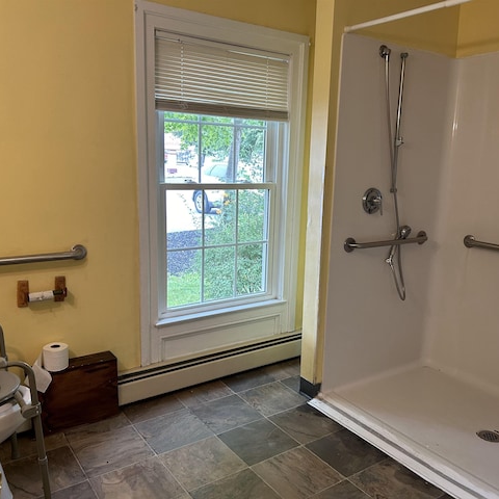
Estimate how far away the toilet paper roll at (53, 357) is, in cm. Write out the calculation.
Endpoints: (55, 342), (55, 372)
True size ~ 13.6 cm
Size in pixels = 372 - 342 = 30 px
Focal length ~ 490 px
Distance from the camera = focal length * true size / size in pixels = 490 * 13.6 / 30 = 222.1 cm
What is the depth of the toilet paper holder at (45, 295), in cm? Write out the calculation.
Endpoints: (16, 295), (67, 289)
True size ~ 22.8 cm
Size in pixels = sqrt((67 - 16)**2 + (295 - 289)**2) = 51 px
Distance from the camera = focal length * true size / size in pixels = 490 * 22.8 / 51 = 219.1 cm
